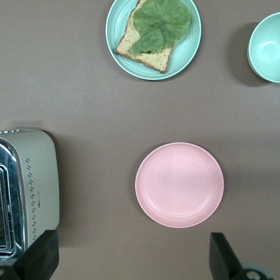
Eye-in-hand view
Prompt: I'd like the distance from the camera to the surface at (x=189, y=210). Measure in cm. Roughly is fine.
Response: Looks like 59 cm.

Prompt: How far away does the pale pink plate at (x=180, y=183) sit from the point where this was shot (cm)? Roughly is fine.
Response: Depth: 59 cm.

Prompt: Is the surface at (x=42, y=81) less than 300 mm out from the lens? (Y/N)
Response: N

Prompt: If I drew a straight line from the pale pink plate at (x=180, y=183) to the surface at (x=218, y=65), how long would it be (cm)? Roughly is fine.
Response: roughly 28 cm

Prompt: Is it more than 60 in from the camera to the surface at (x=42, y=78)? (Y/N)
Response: N

